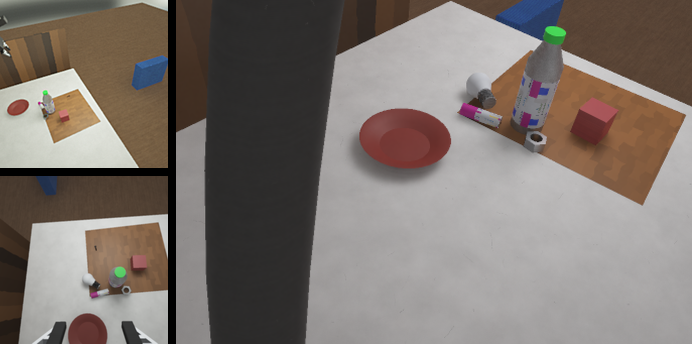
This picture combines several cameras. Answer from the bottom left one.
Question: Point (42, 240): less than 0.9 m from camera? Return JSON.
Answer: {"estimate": true}

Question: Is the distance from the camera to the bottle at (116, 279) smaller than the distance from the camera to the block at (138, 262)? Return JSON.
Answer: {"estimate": true}

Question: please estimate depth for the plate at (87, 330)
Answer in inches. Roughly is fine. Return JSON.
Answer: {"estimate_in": 20}

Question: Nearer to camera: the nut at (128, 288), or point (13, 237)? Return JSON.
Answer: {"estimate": "nut at (128, 288)"}

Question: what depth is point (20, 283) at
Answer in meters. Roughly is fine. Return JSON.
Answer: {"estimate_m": 0.79}

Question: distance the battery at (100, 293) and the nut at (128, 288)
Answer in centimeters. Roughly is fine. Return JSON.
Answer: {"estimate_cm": 11}

